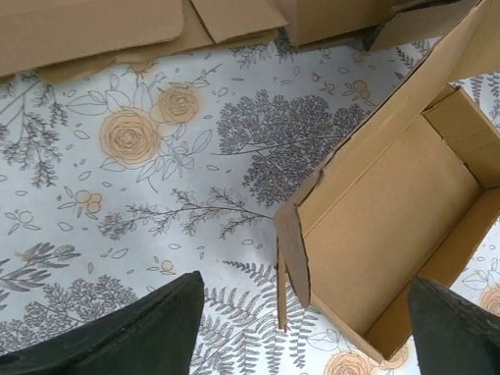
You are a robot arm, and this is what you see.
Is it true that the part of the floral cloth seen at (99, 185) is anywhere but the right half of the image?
Yes.

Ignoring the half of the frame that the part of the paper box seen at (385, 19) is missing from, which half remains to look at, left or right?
Right.

